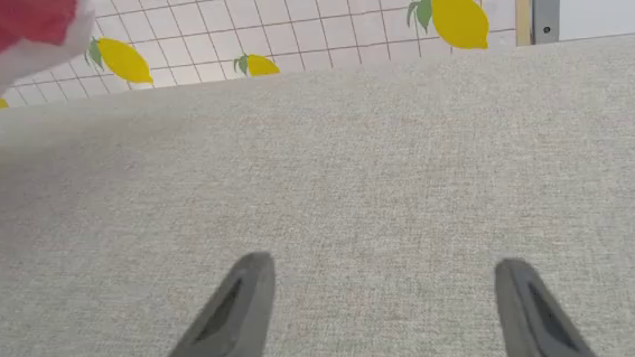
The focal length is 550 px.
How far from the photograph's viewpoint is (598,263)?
180 mm

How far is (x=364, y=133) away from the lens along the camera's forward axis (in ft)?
0.92

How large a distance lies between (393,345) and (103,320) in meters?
0.11

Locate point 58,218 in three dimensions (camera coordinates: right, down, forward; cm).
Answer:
(-12.6, 2.0, 28.0)

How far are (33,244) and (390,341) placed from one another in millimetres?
183

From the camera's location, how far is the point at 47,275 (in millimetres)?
243

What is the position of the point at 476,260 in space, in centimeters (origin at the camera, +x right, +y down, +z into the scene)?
(5.7, 3.0, 19.3)

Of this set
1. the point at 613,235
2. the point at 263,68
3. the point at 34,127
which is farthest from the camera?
the point at 263,68

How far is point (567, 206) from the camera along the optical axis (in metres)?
0.20

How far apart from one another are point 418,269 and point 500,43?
63.3cm

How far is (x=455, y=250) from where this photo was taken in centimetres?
19.9

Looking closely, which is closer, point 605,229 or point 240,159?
point 605,229

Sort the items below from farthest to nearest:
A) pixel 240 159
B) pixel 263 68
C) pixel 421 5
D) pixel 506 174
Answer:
pixel 263 68 → pixel 421 5 → pixel 240 159 → pixel 506 174

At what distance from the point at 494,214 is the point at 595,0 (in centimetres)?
78.5

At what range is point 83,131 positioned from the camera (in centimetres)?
36.7

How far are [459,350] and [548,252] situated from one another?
0.05 metres

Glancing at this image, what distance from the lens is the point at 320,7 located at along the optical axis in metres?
0.80

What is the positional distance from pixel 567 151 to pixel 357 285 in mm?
113

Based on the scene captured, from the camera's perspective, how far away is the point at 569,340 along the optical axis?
8.2 cm

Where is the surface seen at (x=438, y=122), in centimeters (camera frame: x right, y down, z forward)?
(6.1, -2.8, 27.4)

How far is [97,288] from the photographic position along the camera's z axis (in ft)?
0.74

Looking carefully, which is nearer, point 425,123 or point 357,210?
point 357,210

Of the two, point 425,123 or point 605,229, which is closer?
point 605,229
